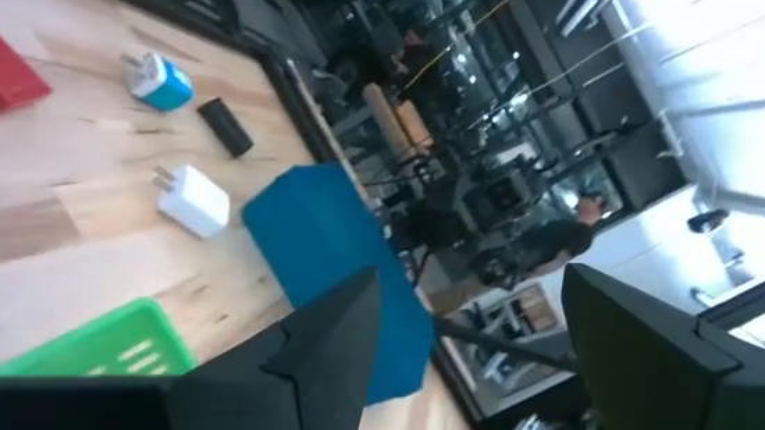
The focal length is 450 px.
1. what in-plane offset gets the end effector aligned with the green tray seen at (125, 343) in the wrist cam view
Left: 15.9 cm; down: 7.9 cm
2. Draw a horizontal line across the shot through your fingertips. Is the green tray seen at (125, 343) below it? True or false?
True
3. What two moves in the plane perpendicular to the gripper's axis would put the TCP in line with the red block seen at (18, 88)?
Left: 25.5 cm; up: 3.1 cm
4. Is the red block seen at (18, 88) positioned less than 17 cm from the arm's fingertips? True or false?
False
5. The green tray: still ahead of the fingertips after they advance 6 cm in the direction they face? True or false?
True
